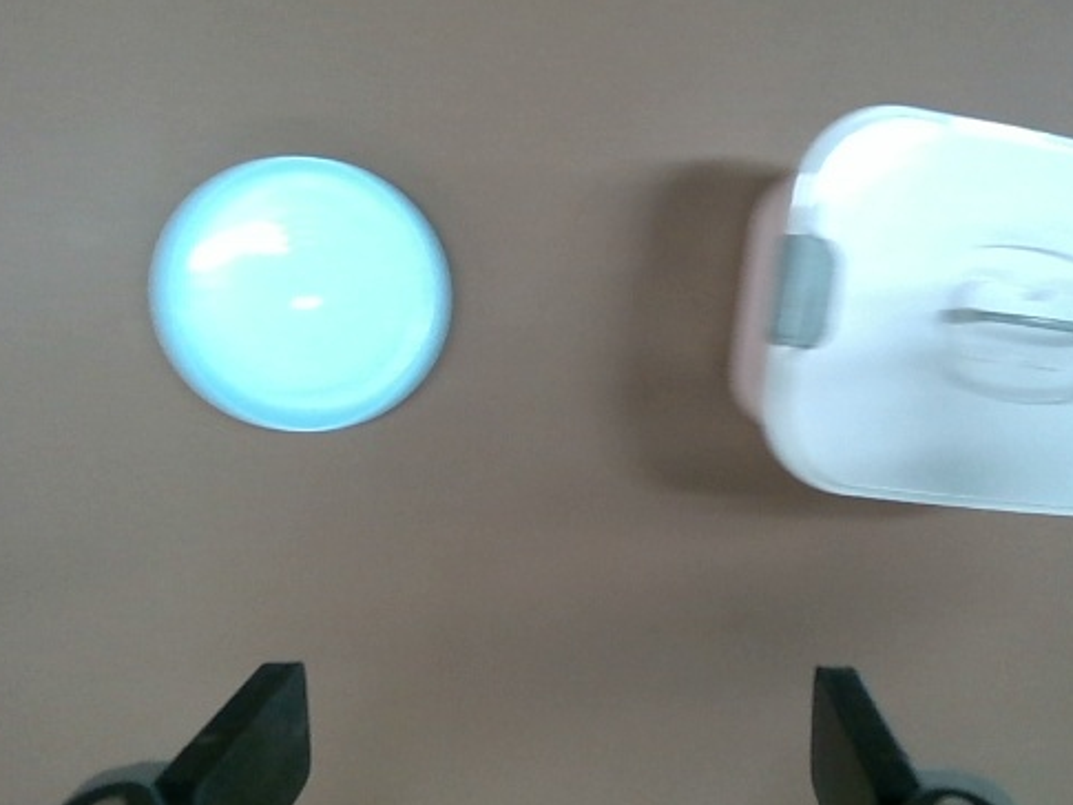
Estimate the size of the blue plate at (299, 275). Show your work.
Physical size ≈ 19.6 cm
Opposite edges: (151, 294), (450, 294)
Size in the image = 450 − 151 = 299 px
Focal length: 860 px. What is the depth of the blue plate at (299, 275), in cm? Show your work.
Depth = focal length × physical size / size in the image = 860 × 19.6 / 299 = 56.4 cm
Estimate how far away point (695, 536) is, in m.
0.676
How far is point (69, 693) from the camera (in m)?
0.595
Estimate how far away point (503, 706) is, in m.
0.661
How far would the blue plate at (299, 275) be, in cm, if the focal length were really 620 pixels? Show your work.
Depth = focal length × physical size / size in the image = 620 × 19.6 / 299 = 40.6 cm
